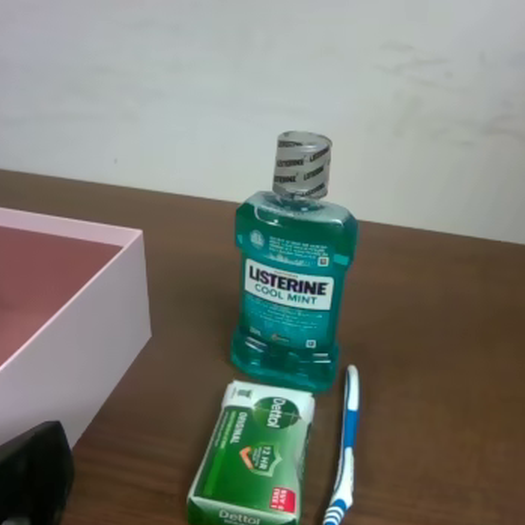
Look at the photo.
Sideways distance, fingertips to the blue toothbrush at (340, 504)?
Just about 2 cm to the right.
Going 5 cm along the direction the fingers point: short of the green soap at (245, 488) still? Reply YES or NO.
YES
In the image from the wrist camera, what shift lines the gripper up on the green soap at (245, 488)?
That's 3 cm to the left and 13 cm down.
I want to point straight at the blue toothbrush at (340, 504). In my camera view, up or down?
The gripper should go down.
